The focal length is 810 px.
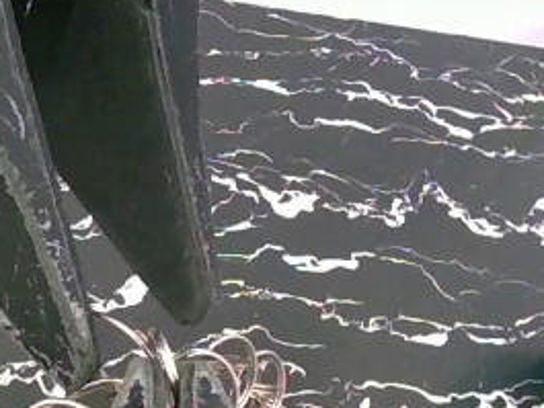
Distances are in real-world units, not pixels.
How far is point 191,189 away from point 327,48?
55.9 centimetres

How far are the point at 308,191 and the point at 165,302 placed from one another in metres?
0.40

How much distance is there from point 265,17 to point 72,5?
55.6 cm

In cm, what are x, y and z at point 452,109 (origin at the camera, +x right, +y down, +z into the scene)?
(14.8, -7.7, 69.8)

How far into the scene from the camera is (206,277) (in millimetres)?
168

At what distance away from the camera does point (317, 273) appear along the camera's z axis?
519mm

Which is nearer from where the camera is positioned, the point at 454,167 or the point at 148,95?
the point at 148,95

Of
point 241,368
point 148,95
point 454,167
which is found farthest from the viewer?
point 454,167

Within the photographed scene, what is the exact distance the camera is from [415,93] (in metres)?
0.70

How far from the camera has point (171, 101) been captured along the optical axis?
0.520 feet

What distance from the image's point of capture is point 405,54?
73.6 centimetres

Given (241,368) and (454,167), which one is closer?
(241,368)

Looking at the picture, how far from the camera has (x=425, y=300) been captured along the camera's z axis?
533mm

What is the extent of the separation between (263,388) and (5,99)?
0.34 meters

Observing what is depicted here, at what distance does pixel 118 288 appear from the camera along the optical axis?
460 mm

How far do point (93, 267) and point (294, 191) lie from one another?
0.16 meters

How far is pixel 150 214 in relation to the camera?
0.556 feet

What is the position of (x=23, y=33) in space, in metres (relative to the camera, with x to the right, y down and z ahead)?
(-0.056, -0.038, 0.179)

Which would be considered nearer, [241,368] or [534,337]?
[241,368]

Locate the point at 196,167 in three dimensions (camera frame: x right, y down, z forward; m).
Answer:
(-0.016, -0.007, 0.164)

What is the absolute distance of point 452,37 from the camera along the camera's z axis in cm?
78.0

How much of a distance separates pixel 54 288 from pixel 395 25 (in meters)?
0.67

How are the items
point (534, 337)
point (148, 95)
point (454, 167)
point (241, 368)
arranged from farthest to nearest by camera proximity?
point (454, 167), point (534, 337), point (241, 368), point (148, 95)
